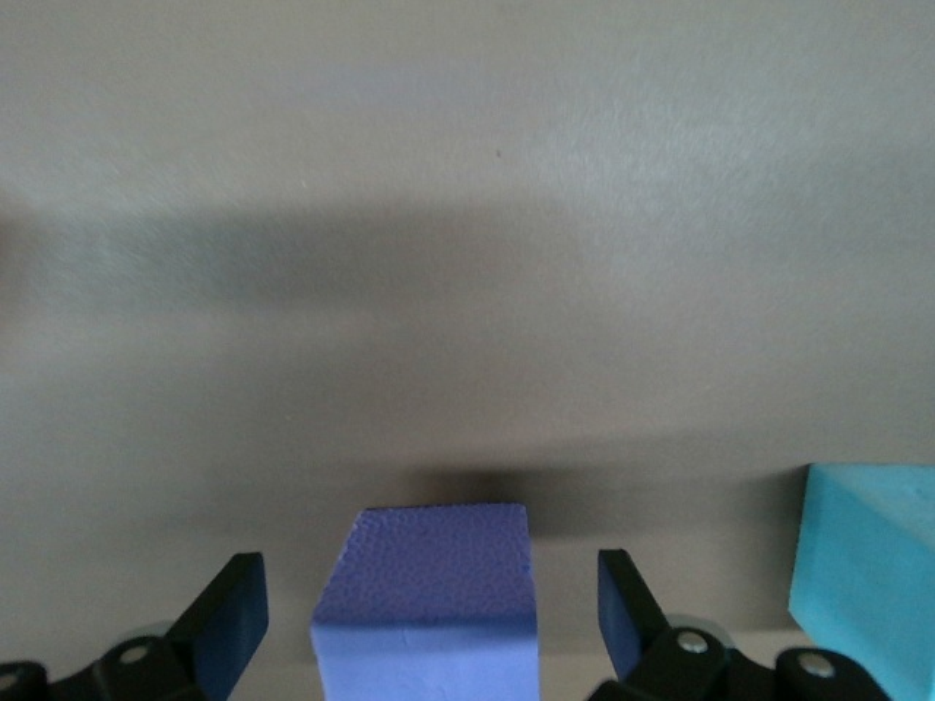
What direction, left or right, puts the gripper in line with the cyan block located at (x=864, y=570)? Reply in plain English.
Right, that's it.
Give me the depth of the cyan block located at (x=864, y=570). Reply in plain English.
161 mm.
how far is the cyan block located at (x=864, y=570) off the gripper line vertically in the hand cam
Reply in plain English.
Looks like 3 mm down.
